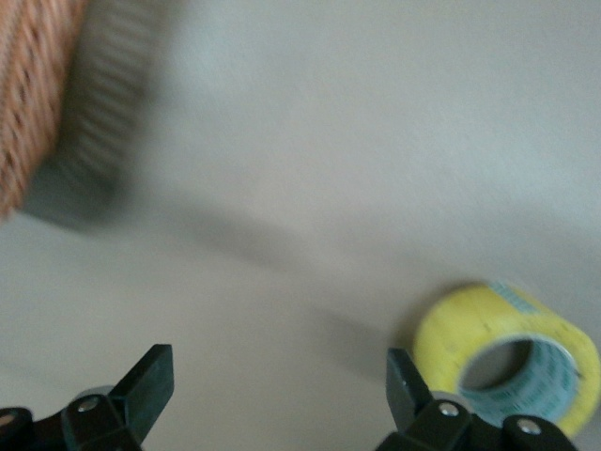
- sideways alignment to the brown basket at <38, 28>: 12 cm left
- the brown basket at <38, 28> forward offset from the gripper tips along the gripper's pointing direction: 3 cm
- sideways offset of the tape at <556, 387> from fingertips: 18 cm right
- forward end effector travel left to the tape at <556, 387>: 8 cm
- wrist cam up-down from the gripper's centerline to the tape at <556, 387>: 5 cm down
